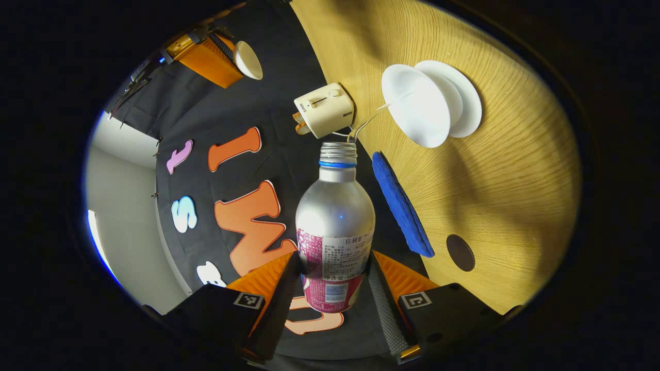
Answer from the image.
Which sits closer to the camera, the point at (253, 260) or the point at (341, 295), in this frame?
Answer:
point at (341, 295)
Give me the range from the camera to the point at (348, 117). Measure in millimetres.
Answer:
485
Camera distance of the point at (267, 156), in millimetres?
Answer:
548
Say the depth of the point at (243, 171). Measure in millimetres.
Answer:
569
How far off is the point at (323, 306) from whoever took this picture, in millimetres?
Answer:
117
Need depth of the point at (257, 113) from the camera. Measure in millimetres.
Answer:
521
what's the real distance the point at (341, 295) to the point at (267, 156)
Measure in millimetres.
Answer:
545
